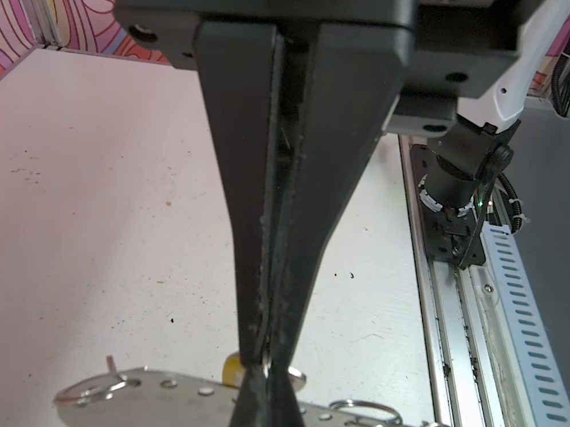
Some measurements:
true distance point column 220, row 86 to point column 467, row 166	432 millimetres
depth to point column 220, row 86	85 millimetres
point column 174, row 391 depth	97 millimetres
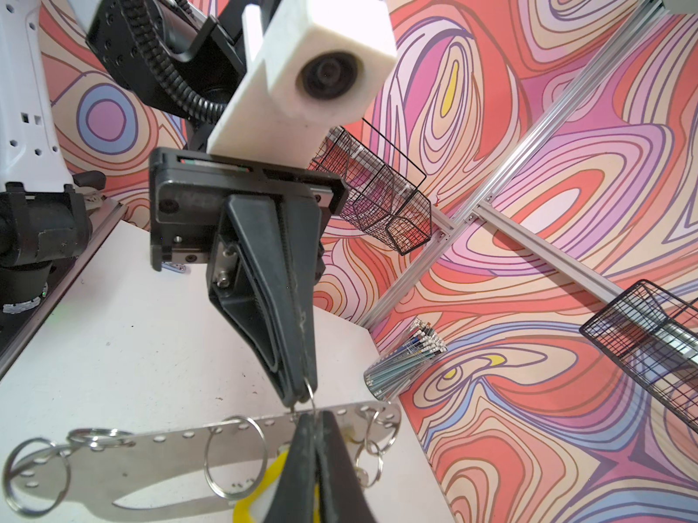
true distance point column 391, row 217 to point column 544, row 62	461 millimetres
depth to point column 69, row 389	287 millimetres
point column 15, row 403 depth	248 millimetres
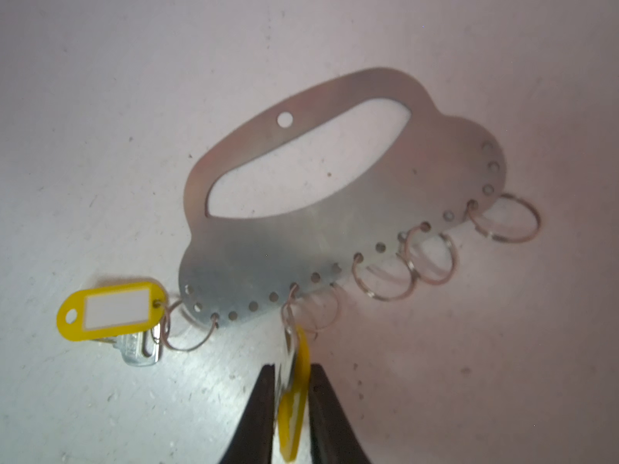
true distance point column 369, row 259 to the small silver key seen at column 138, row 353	117 millimetres
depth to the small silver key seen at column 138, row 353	119 millimetres
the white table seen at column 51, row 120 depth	135 millimetres
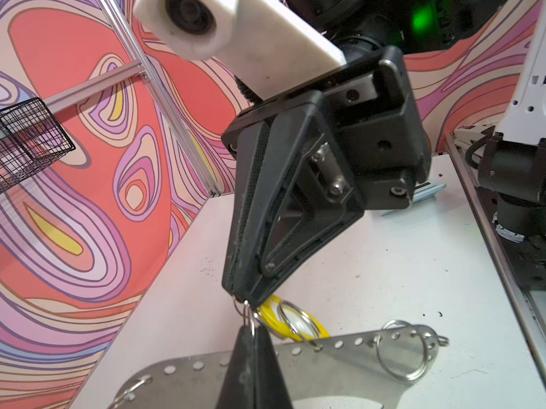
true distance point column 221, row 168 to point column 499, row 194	750 millimetres
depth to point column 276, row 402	64 millimetres
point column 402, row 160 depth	126 millimetres
